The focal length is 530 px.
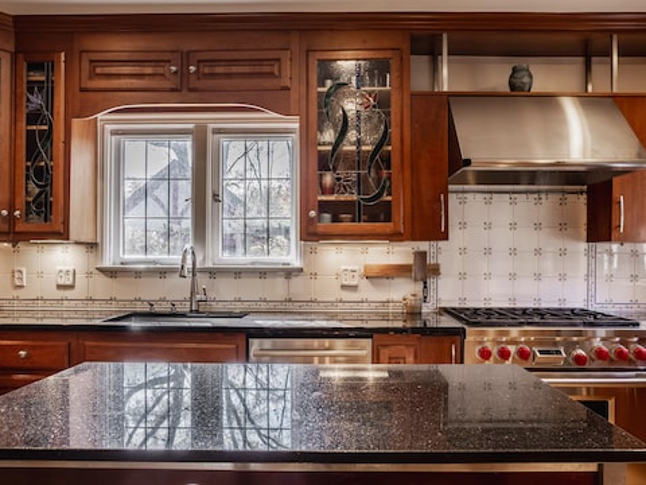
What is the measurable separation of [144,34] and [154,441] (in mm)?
2525

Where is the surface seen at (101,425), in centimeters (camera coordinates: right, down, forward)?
(-46, 38, 112)

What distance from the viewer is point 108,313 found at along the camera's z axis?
323 cm

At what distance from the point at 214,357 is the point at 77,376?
1.12m

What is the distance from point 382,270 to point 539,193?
1051 millimetres

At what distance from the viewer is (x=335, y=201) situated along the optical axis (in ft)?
9.46

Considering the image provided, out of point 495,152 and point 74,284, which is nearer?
point 495,152

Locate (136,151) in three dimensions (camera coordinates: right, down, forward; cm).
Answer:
(-119, -58, 345)

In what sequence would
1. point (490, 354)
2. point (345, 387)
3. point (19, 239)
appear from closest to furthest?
point (345, 387), point (490, 354), point (19, 239)

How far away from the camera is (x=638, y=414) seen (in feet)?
8.17

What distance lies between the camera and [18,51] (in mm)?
3002

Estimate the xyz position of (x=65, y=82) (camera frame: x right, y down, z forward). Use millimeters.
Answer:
(-1412, -876, 2975)

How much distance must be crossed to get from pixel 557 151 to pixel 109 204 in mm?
2641

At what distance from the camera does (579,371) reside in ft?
8.21

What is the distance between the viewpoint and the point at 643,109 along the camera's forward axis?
2792 millimetres

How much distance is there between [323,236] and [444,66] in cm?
116

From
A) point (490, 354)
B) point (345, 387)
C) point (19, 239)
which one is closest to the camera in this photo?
point (345, 387)

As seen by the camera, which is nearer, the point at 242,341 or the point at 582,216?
the point at 242,341

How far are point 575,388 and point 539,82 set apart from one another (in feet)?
5.92

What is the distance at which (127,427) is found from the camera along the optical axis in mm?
1096

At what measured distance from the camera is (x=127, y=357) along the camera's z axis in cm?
267

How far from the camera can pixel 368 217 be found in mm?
2859
